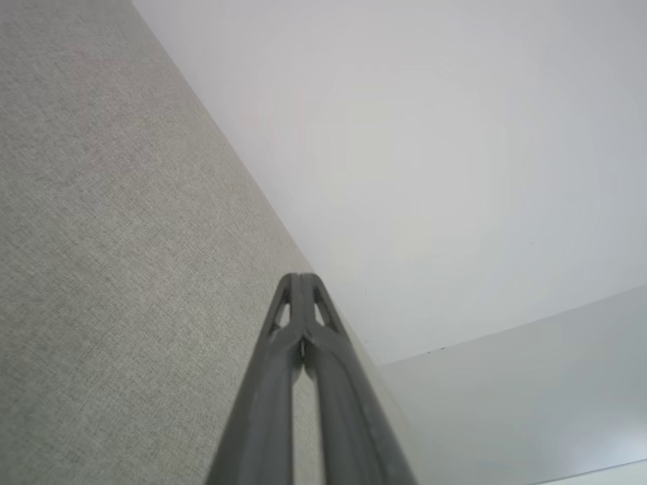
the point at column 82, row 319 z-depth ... 160mm
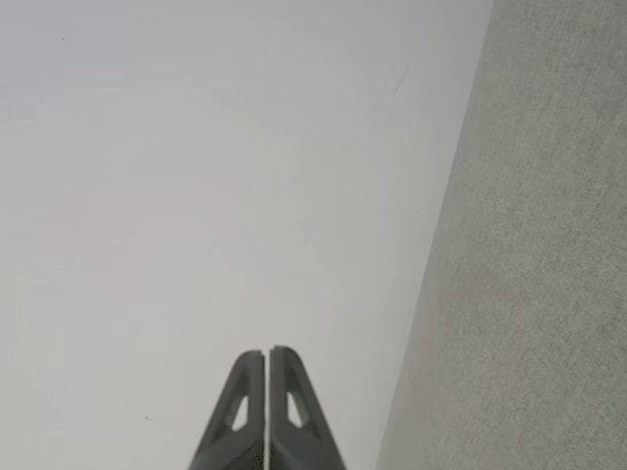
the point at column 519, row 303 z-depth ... 269mm
